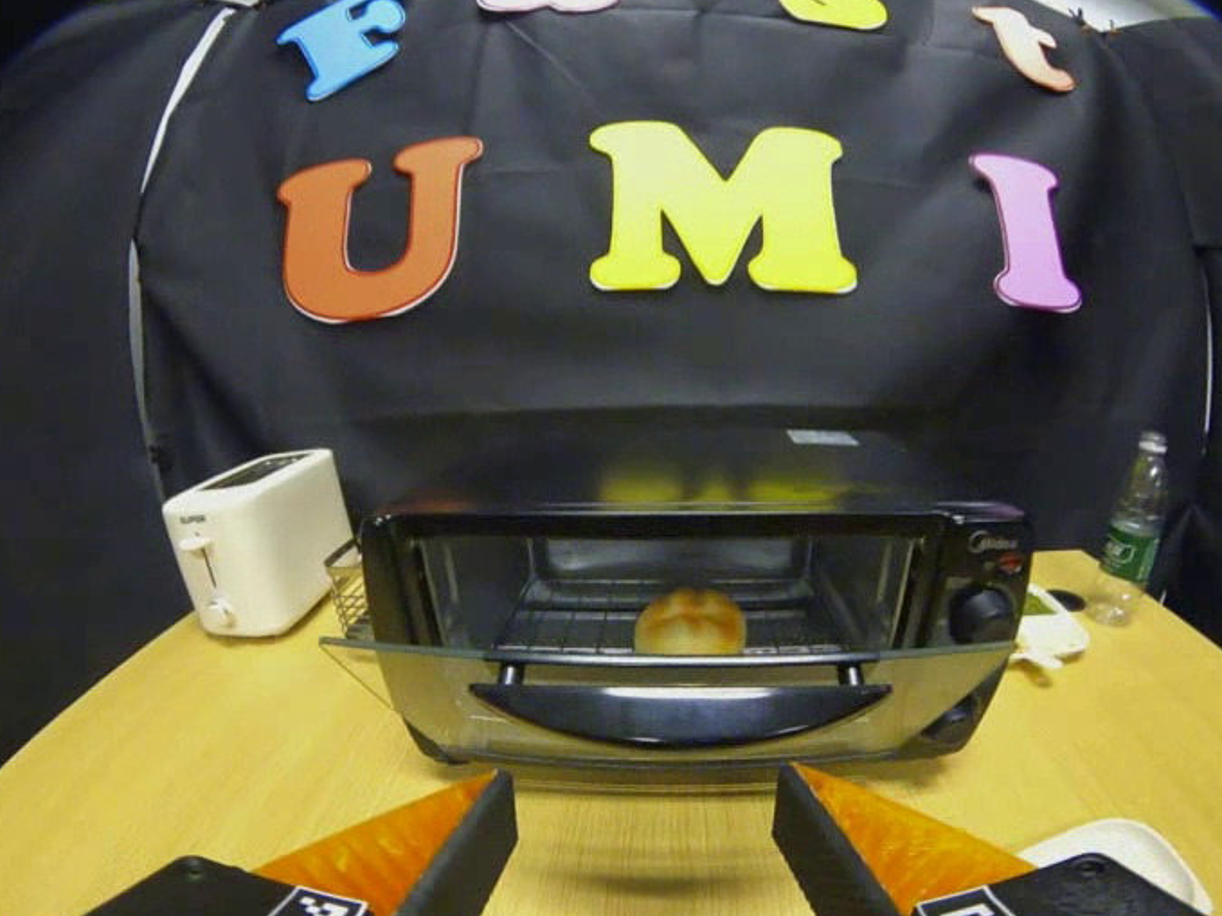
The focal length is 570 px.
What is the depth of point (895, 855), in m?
0.093
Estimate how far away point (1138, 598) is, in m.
0.400
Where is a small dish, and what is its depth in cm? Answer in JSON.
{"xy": [1046, 632], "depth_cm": 39.6}
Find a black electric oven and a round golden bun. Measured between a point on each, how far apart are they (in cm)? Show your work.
Black electric oven: at (974, 562), depth ≈ 22.6 cm
Round golden bun: at (690, 619), depth ≈ 32.1 cm
Offset across the image ≈ 12.8 cm
Depth offset = 32.1 − 22.6 = 9.5 cm
Straight-line distance = √(offset across the image² + depth offset²) = √(12.8² + 9.5²) = 15.9 cm
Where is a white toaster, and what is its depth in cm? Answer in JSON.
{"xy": [254, 538], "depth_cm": 39.8}
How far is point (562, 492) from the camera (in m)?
0.256
